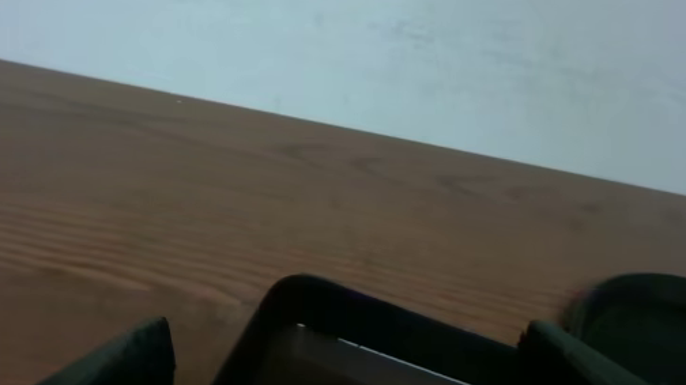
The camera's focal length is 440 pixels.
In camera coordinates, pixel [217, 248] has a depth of 35.0 centimetres.
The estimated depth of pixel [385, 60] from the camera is 52.9 centimetres.
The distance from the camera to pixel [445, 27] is 51.1 centimetres.
